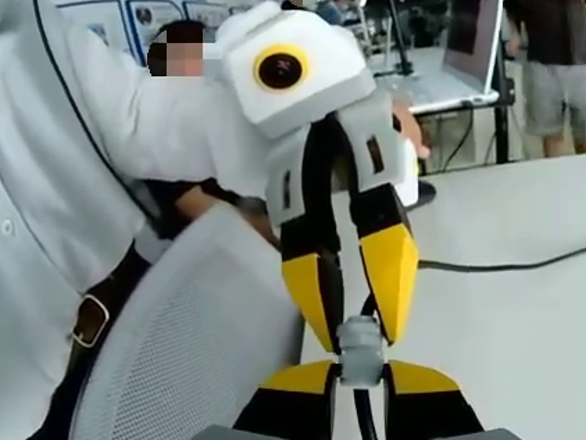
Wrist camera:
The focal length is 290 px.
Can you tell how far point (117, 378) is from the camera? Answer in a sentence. The depth is 19.5 cm.
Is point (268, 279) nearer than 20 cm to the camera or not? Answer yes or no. No.
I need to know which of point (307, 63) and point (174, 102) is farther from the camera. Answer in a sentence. Point (174, 102) is the more distant one.
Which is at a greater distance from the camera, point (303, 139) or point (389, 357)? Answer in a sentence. Point (389, 357) is farther.
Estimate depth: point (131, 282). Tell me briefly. Roughly 26.0 cm.
